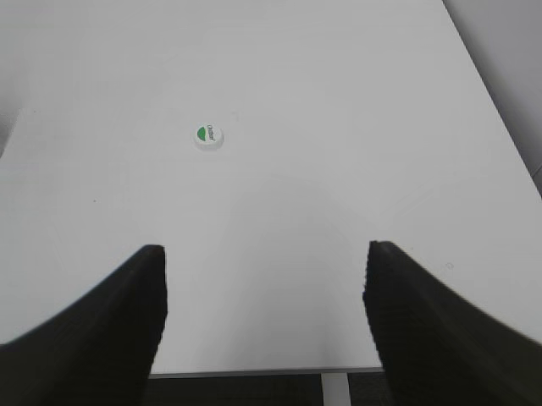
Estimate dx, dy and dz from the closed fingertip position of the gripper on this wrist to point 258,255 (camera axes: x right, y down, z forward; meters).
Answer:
(-0.012, 0.036, 0.257)

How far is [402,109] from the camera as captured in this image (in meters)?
0.502

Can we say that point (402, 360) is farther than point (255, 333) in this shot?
No

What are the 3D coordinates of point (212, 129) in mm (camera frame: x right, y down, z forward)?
(-67, -63, 455)

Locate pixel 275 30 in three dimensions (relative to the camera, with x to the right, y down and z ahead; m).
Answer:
(0.004, -0.220, 0.581)

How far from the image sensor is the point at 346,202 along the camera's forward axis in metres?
0.418

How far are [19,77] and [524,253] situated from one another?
1.899ft

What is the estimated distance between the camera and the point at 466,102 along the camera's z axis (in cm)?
51.6

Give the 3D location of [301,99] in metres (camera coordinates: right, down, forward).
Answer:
(0.035, -0.107, 0.503)

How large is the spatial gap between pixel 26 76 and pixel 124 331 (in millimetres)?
511

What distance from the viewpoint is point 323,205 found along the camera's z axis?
1.356 ft

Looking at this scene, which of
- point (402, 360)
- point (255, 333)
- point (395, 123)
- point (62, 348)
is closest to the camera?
point (62, 348)

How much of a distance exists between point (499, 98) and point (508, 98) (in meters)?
0.018

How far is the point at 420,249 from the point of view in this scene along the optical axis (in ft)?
1.286

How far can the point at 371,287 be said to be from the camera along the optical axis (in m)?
0.116

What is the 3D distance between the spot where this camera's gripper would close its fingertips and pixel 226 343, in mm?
235

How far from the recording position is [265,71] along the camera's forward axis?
1.736ft

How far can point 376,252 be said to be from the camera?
0.110 metres

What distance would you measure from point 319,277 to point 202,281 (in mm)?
103

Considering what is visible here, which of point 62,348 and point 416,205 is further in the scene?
point 416,205

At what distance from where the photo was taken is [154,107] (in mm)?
479

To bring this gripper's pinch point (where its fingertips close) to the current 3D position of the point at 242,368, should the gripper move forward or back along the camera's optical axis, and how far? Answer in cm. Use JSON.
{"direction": "forward", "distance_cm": 20.1}

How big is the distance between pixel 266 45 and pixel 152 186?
264 mm

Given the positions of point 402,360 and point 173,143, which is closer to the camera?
point 402,360

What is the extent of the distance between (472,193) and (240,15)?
1.288 feet

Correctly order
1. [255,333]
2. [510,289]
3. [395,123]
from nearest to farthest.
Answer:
[255,333] → [510,289] → [395,123]

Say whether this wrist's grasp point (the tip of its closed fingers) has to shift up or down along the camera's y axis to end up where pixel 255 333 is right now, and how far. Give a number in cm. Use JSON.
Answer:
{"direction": "down", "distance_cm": 9.3}
